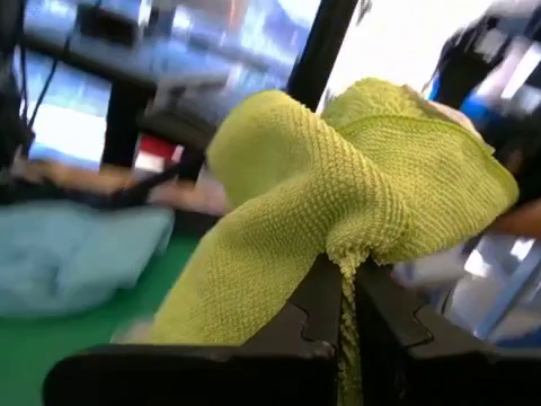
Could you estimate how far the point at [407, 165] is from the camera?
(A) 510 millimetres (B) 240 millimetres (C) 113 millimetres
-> C
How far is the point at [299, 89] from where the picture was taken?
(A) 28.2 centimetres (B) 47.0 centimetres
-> B
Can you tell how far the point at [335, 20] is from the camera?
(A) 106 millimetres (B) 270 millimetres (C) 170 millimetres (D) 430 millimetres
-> D
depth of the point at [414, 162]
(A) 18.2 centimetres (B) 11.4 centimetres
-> B
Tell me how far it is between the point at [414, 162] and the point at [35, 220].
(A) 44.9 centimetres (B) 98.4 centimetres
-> A
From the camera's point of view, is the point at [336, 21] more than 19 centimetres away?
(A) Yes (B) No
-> A
